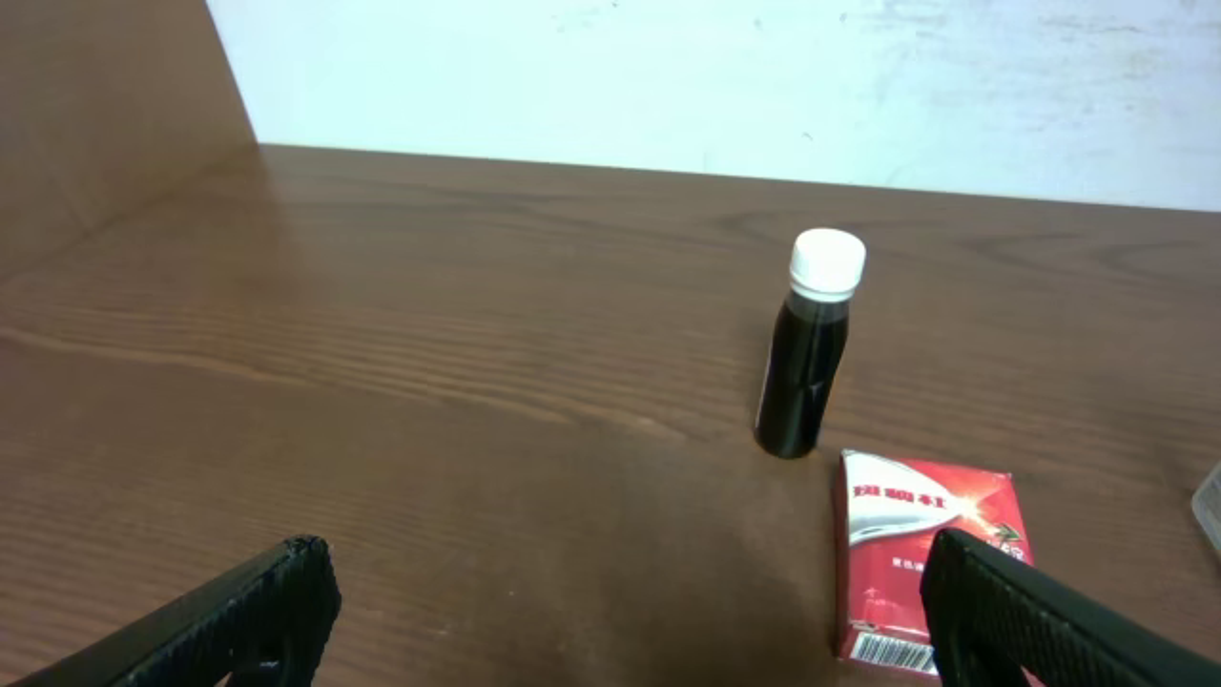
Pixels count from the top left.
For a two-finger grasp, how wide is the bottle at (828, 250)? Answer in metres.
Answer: 0.031 m
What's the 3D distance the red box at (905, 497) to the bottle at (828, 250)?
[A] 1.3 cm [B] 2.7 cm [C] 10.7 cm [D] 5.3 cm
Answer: [C]
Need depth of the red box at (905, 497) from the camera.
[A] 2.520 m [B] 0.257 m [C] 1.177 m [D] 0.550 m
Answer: [B]
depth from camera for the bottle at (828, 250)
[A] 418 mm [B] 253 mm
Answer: [B]
